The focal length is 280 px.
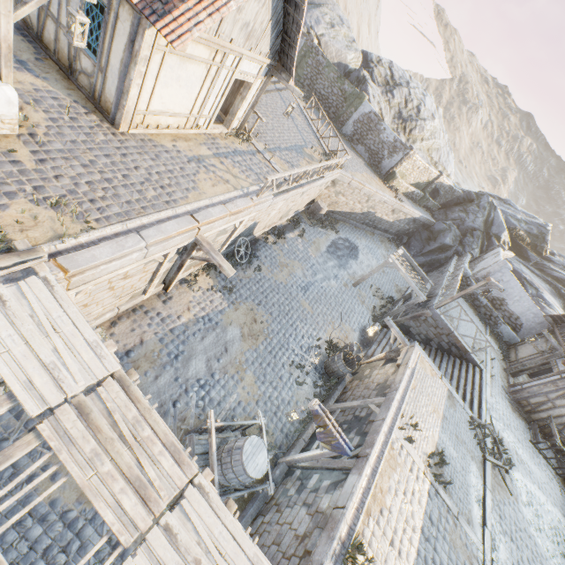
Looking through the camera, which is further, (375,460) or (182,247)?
(182,247)

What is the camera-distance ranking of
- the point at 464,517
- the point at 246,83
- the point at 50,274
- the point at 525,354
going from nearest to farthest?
the point at 50,274, the point at 464,517, the point at 246,83, the point at 525,354

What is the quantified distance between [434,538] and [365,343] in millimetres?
9124

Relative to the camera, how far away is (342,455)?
7.25 metres

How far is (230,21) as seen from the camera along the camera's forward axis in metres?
7.73

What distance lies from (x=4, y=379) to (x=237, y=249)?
1014 centimetres

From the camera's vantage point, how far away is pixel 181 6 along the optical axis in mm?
6203

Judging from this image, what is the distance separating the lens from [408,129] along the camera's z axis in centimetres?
2889

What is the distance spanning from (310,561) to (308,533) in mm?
886

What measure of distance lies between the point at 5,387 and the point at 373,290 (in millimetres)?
18506

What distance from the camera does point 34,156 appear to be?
20.0 feet

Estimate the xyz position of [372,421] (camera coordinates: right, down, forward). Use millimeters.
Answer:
(2833, 4353, 8844)

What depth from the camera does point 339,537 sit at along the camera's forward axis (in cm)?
555

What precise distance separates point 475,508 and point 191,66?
1555 centimetres

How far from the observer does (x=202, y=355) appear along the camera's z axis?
952 cm

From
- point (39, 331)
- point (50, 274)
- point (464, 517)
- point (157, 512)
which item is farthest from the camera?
point (464, 517)

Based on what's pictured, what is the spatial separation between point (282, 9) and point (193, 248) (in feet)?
25.6

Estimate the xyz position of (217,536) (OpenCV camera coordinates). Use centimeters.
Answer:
(-98, 382, 425)

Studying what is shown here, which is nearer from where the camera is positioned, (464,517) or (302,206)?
(464,517)

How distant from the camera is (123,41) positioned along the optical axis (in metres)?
6.79

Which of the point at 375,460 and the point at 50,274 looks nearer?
the point at 50,274

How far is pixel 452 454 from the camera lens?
9.36 metres

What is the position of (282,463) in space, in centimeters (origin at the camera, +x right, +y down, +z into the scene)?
(-1, 566, 886)
